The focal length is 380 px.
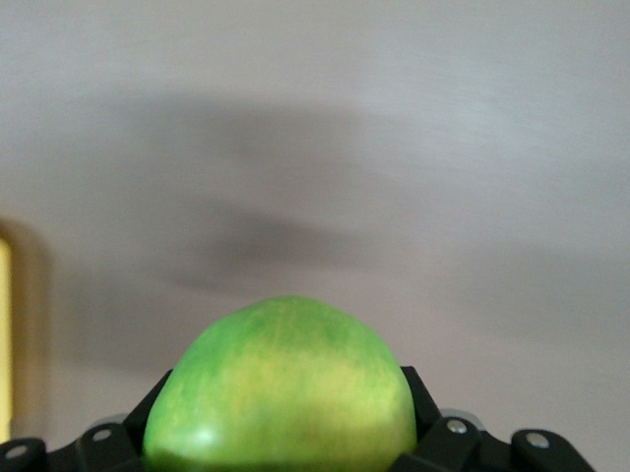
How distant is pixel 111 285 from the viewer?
0.35 m

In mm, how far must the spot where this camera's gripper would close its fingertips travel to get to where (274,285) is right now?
174

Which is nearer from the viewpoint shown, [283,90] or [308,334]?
[308,334]

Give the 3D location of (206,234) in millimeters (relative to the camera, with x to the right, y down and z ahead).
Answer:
(-95, -3, 326)

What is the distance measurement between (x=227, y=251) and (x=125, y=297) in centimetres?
11.2

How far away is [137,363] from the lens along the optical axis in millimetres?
372

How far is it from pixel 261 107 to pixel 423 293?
20.1cm

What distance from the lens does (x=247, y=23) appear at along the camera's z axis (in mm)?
273

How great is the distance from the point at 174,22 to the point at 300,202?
0.531 ft

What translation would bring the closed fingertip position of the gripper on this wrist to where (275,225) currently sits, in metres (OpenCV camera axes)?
(-0.024, -0.070, 0.154)

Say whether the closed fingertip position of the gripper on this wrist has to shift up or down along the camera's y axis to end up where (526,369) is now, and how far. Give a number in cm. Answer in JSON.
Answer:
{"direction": "down", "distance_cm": 5.8}

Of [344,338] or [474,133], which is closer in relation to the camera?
[344,338]

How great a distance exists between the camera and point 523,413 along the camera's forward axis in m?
0.35

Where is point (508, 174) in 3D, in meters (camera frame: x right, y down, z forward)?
(0.146, -0.048, 0.289)

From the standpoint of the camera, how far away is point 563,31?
0.845 feet

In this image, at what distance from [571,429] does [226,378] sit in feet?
1.27

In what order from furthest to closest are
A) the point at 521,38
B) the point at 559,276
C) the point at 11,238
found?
the point at 11,238, the point at 559,276, the point at 521,38

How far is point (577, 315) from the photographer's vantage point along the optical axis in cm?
31.7

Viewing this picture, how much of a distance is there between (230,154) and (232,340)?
21.8 centimetres

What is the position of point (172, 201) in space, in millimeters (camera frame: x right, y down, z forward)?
(-121, -31, 319)

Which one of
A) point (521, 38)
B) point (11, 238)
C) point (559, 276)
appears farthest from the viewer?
point (11, 238)

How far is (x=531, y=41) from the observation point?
0.856 feet

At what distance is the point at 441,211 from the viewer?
0.30m

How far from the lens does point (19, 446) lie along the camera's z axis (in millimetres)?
97

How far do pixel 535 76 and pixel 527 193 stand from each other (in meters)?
0.08

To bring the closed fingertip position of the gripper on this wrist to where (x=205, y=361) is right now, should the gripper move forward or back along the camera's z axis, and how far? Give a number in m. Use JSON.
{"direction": "back", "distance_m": 0.053}
